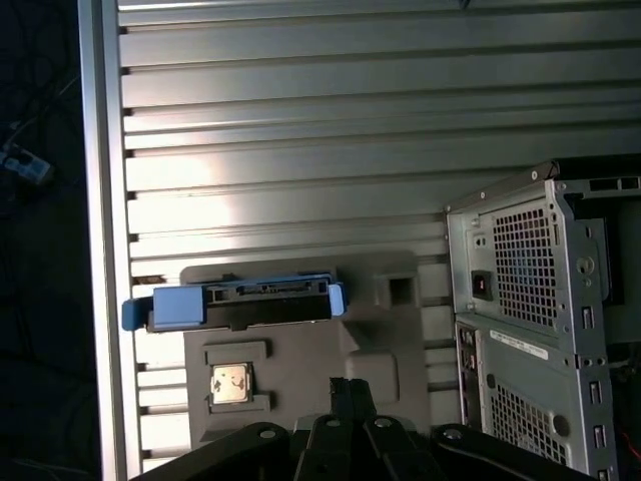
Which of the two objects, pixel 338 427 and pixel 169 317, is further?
pixel 169 317

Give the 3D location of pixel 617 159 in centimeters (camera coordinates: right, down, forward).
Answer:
(15.7, -4.6, 20.7)

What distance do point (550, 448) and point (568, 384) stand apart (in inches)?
2.00

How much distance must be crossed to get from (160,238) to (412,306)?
0.773ft

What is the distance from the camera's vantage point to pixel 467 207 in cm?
32.9

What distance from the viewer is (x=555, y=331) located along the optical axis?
0.232m

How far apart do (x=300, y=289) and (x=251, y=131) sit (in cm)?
21.2

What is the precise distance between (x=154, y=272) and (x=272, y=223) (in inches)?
4.64

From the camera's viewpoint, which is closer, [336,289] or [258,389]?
[336,289]

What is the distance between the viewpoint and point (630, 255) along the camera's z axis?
216mm

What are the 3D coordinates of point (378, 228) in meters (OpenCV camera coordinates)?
(0.054, -0.016, 0.373)

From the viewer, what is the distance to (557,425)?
218 mm

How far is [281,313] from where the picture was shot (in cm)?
21.4

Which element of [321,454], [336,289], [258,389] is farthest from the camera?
[258,389]

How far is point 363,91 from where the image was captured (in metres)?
0.378

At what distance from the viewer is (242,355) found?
35.0 cm

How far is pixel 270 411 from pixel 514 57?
1.340 ft

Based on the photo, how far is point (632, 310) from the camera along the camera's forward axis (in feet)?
0.707

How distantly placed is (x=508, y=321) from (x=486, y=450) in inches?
8.60

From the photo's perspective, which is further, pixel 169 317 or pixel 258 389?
pixel 258 389

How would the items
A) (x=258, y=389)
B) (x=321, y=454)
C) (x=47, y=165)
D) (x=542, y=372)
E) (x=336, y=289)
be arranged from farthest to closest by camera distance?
(x=47, y=165)
(x=258, y=389)
(x=542, y=372)
(x=336, y=289)
(x=321, y=454)

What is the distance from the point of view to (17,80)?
1161 mm

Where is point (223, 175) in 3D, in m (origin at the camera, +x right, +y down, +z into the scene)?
(-0.091, -0.066, 0.371)
